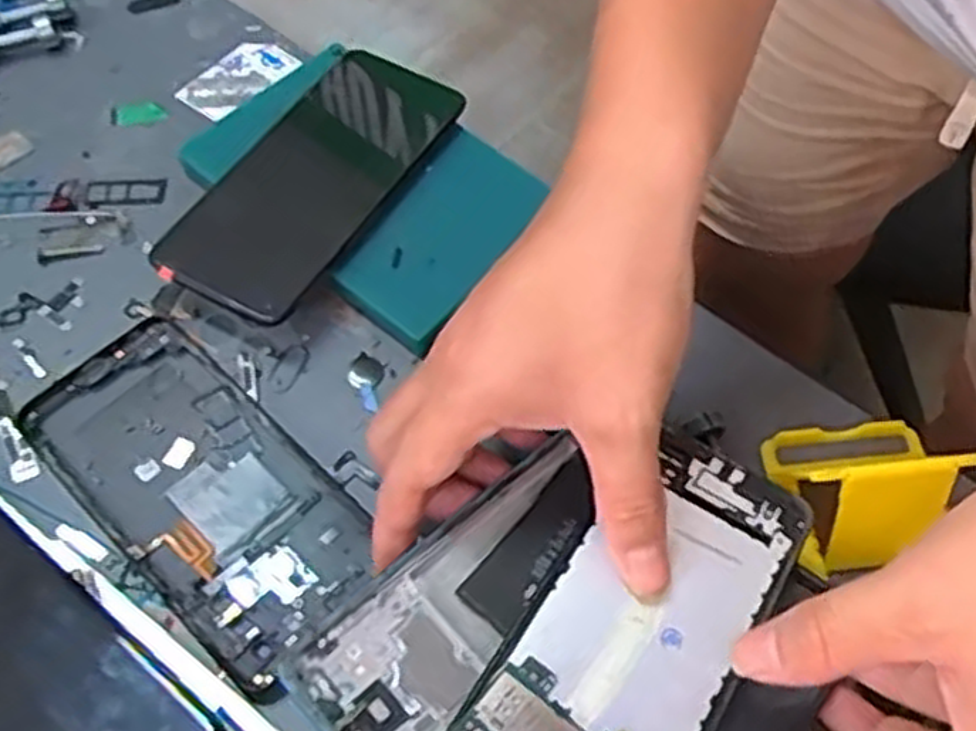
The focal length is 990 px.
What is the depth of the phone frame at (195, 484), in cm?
40.1
